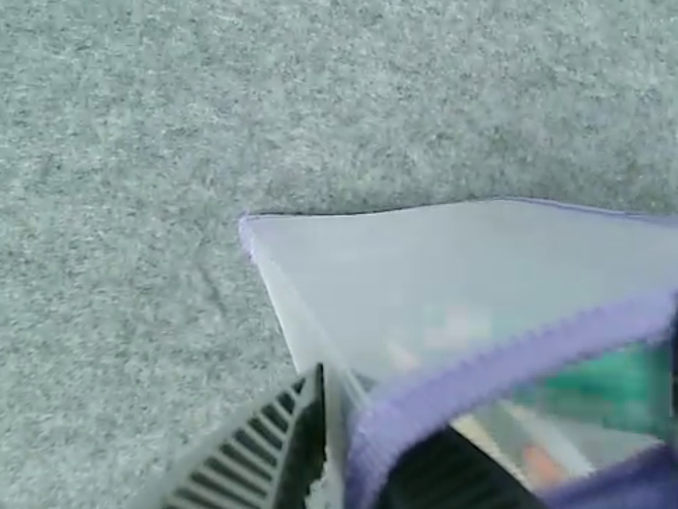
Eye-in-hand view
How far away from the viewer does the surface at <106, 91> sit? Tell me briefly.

I'd say 0.303 metres.

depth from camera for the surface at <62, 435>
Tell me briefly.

That's 0.272 metres.

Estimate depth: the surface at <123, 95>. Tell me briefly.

It's about 0.304 metres away.

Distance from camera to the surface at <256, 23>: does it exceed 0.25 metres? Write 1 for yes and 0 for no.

1

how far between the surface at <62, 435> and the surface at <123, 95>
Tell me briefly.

About 0.154 metres.

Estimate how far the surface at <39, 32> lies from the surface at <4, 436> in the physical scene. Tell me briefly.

0.182 metres or so.

